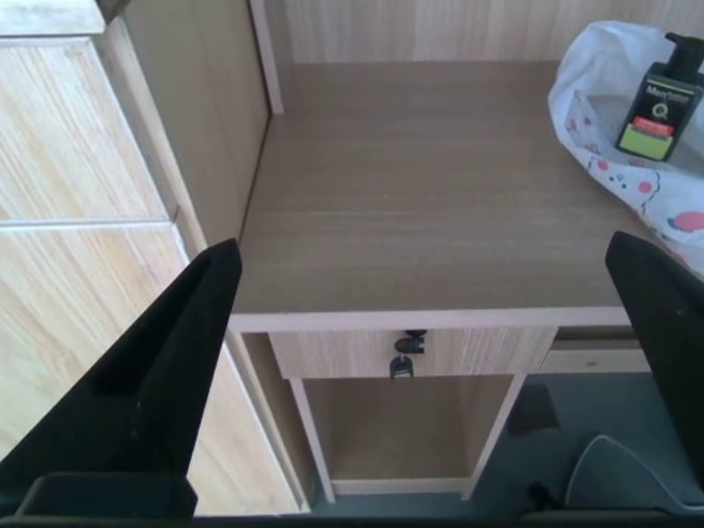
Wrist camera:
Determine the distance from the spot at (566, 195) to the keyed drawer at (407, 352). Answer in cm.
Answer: 25.4 centimetres.
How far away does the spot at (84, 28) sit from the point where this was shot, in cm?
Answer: 25.4 centimetres.
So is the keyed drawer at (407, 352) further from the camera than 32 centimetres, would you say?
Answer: Yes.
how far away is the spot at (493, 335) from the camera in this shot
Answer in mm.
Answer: 479 millimetres.
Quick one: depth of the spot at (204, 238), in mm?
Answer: 393 millimetres.
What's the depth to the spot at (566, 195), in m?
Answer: 0.523 metres.
